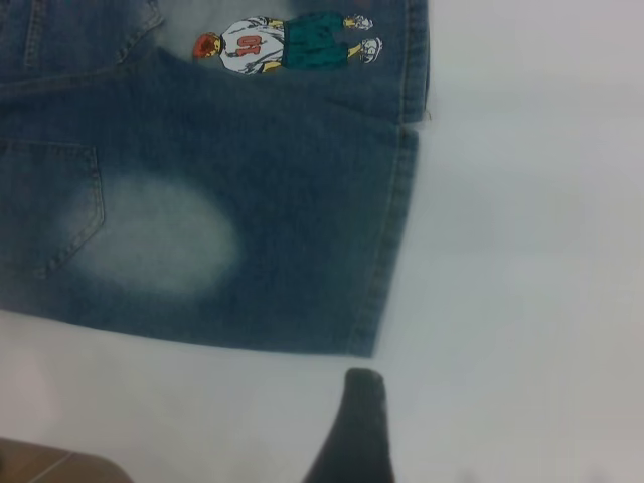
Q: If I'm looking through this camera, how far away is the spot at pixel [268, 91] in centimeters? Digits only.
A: 53.8
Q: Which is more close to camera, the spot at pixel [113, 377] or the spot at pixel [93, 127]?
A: spot at pixel [113, 377]
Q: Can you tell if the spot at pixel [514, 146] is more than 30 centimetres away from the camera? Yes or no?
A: yes
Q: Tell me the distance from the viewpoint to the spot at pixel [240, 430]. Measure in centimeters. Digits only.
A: 44.1
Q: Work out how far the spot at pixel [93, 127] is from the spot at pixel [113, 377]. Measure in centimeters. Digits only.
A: 23.2
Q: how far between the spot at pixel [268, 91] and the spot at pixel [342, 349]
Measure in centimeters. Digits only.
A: 23.9
